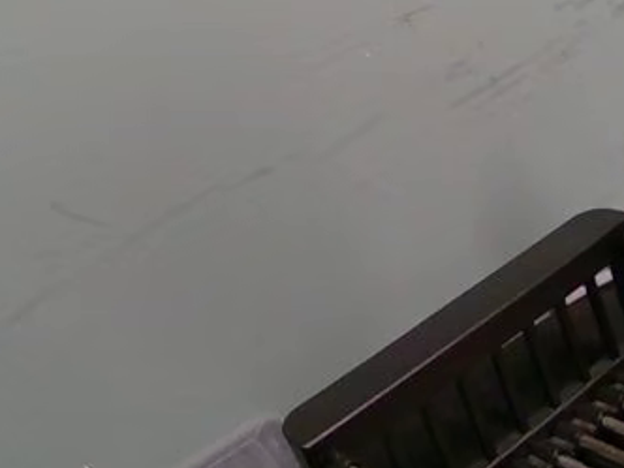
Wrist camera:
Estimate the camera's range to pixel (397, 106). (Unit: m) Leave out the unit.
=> 0.442
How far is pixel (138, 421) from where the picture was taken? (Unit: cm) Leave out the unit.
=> 40.2
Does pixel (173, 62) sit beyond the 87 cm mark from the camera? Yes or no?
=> No
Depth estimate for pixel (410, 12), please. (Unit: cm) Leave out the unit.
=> 43.5
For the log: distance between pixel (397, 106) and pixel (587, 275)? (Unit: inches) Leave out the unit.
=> 5.6
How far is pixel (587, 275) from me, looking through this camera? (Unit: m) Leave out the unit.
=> 0.406
